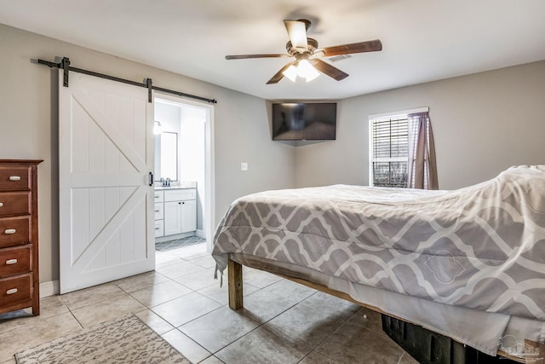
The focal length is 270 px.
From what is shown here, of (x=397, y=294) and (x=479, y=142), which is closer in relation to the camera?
(x=397, y=294)

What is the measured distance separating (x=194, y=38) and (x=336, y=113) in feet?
9.21

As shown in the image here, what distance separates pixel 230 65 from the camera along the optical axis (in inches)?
123

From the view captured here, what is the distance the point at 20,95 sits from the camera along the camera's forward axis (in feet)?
7.81

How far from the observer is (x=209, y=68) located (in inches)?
128

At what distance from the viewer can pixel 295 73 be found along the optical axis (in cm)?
255

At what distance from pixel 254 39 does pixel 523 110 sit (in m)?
3.19

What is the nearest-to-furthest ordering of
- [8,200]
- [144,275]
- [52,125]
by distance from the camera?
[8,200]
[52,125]
[144,275]

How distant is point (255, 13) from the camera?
83.3 inches

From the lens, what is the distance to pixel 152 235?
320cm

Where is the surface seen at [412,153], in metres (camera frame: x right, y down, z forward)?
(2.03, -0.42, 3.87)

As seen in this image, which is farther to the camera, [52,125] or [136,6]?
[52,125]

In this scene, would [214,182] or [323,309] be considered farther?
[214,182]

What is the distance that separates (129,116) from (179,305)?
2.10 meters

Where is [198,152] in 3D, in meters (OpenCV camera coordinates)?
(-1.36, -0.55, 4.92)

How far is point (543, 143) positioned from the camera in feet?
9.89

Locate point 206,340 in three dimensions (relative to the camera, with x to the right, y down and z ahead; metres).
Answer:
(-0.44, 1.06, 1.80)

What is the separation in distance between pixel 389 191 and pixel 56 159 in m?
3.24

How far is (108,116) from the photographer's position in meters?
2.85

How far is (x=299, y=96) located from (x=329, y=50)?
2425 mm

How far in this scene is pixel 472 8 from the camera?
205cm

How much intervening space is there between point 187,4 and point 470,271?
7.92 ft

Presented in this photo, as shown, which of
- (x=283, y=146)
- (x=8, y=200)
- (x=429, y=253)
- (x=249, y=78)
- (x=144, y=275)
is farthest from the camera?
(x=283, y=146)
